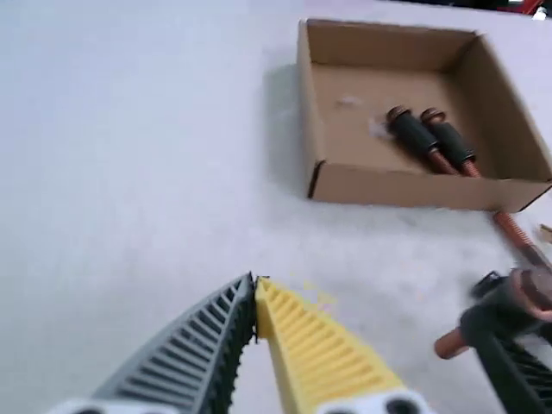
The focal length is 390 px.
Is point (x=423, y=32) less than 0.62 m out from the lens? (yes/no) Yes
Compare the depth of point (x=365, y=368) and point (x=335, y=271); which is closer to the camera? Point (x=365, y=368)
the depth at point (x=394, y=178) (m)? 0.255 m
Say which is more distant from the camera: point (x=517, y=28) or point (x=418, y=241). Point (x=517, y=28)
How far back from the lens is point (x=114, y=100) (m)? 0.317 m
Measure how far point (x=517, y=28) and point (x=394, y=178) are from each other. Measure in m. 0.338 m
